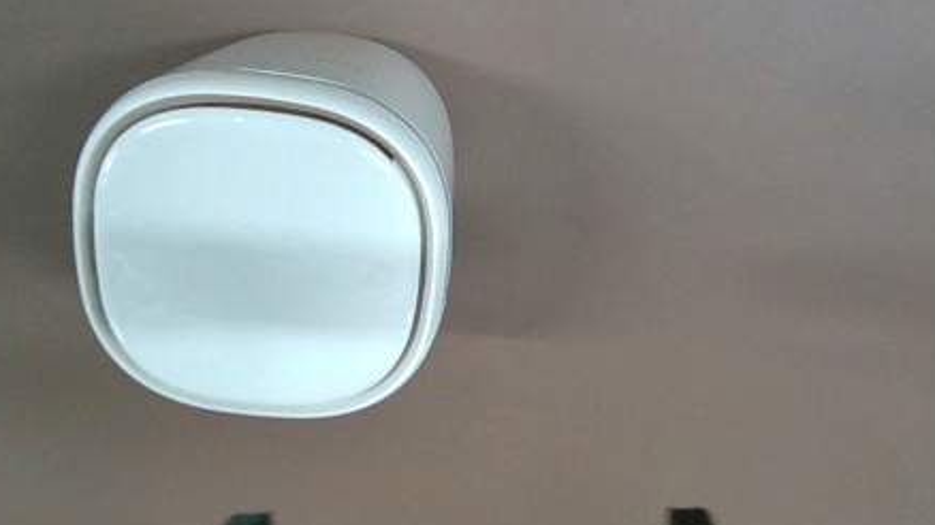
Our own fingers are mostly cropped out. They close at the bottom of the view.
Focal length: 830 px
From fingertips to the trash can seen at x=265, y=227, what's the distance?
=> 0.162 m
